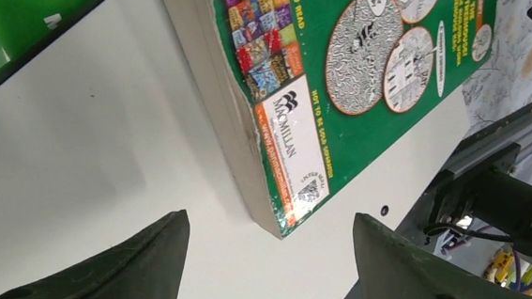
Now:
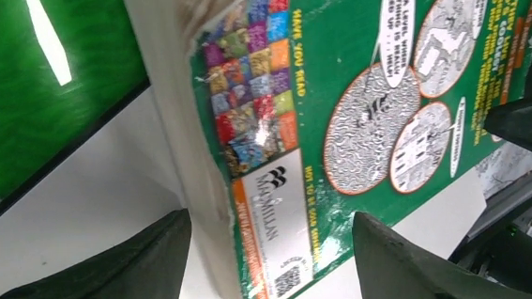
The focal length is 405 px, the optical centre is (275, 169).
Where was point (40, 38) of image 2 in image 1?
out of view
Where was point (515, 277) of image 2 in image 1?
[498, 212]
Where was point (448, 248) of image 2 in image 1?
[440, 161]
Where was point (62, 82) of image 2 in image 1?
out of view
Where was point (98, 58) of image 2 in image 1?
out of view
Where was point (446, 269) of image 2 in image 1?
on the gripper
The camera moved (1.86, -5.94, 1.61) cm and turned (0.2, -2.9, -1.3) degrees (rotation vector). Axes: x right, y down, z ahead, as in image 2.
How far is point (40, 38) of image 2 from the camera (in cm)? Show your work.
In image 1: out of view, so can't triangulate
Depth by eye ≈ 10.8 cm
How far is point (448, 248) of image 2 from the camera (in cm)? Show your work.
In image 1: (440, 161)
Lens distortion: small
Without the rotation = (440, 161) rotated by (-0.2, 2.9, 1.3) degrees = (465, 166)
Shift in y = 166 - 248 = -82 px
Pixels from centre = 166 - 169 = -3 px
Depth = (focal length · move down - pixels from centre · move ahead) / shift = (405 · (-5.94) - (-3) · 1.61) / (-82) = (-2405.7 - (-4.83)) / (-82) = -2400.87 / (-82) = 29.3 cm
